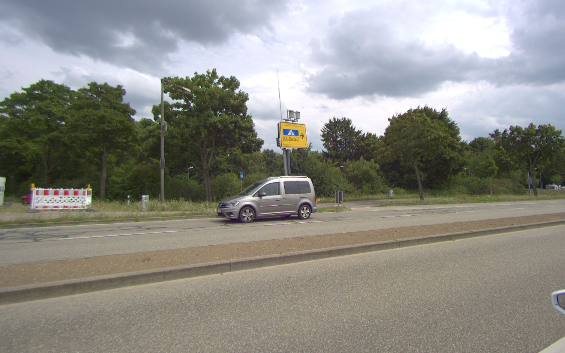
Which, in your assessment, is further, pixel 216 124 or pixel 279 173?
pixel 279 173

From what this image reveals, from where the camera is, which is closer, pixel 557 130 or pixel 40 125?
pixel 40 125

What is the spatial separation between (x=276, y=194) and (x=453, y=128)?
1432 inches

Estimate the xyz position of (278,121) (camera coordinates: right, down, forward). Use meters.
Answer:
(-0.36, -3.02, 15.84)

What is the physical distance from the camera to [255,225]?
9577 mm

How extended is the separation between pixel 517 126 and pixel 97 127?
180ft

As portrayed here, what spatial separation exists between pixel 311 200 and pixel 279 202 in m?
1.56

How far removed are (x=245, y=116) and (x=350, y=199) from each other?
43.1 feet

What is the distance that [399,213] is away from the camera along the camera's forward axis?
525 inches

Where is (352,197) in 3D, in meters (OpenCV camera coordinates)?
(7.59, 2.00, 32.24)

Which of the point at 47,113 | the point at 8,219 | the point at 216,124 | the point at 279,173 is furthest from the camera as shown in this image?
the point at 47,113

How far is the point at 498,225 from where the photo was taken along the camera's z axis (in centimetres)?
889

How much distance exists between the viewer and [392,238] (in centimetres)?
664

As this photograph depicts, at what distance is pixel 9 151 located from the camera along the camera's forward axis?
4128cm

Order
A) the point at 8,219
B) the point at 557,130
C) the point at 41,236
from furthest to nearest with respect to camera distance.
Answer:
the point at 557,130
the point at 8,219
the point at 41,236

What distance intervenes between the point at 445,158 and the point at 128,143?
1530 inches

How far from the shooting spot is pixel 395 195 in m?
33.8

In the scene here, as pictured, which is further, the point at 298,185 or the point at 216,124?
the point at 216,124

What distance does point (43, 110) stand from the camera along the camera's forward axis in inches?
1336

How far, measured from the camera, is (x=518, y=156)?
4258 cm

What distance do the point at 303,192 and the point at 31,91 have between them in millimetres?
37451

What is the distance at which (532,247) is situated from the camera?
6.64m

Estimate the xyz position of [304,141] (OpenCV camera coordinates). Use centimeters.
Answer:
(117, -213, 1722)
